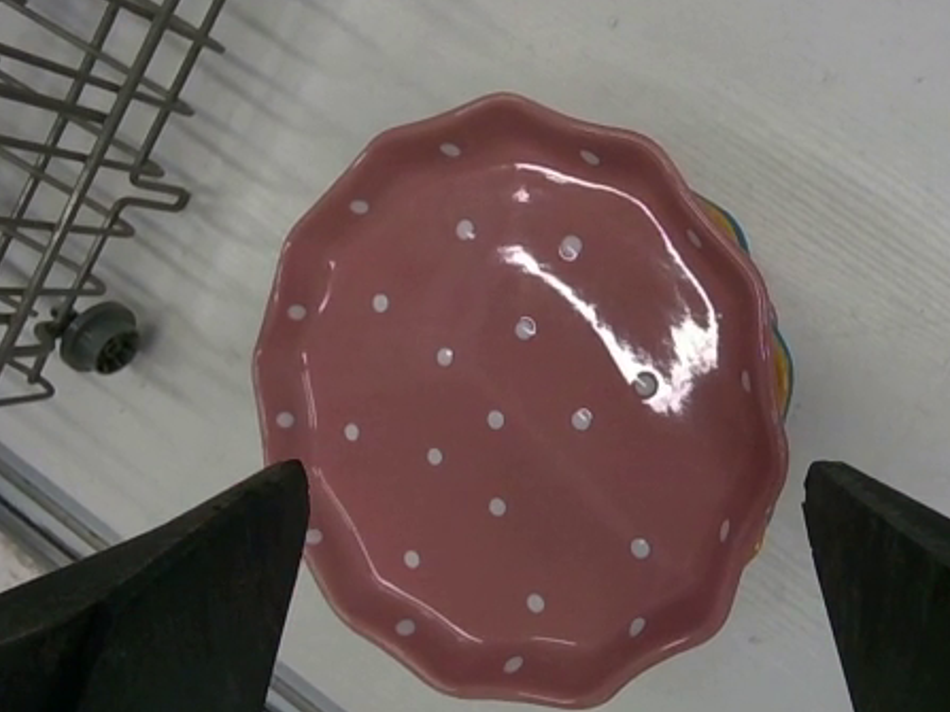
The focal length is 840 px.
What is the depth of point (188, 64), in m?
0.348
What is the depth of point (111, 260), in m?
0.399
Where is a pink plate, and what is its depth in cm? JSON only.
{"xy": [521, 409], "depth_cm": 26.5}
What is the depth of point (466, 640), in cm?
27.3
